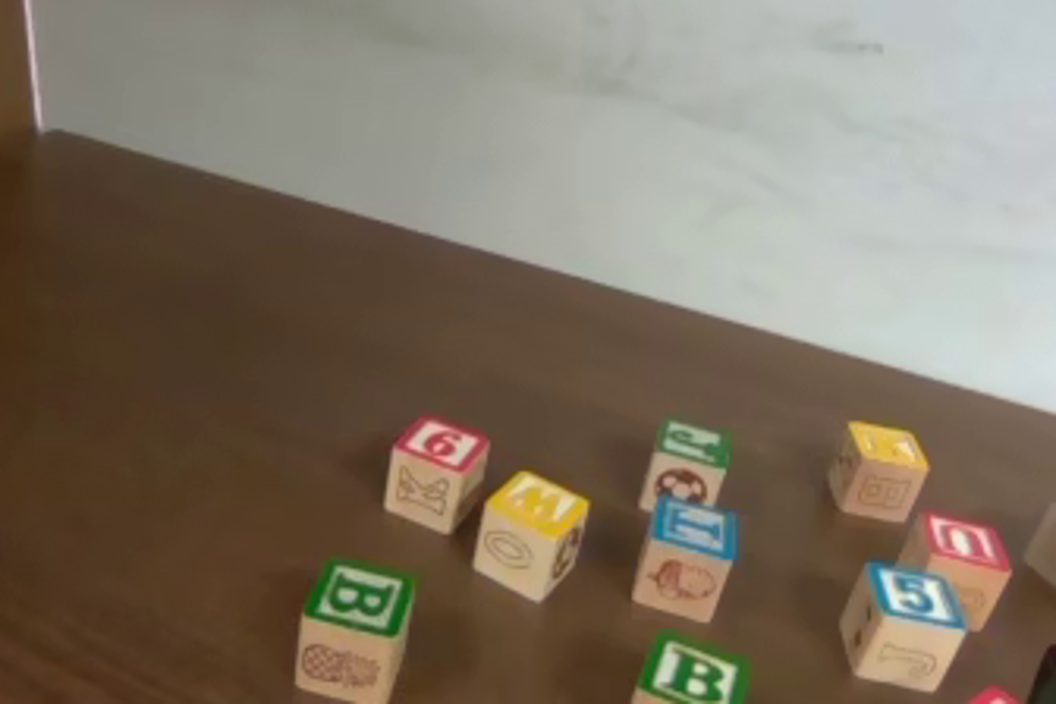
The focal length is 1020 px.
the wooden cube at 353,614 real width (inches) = 1.2
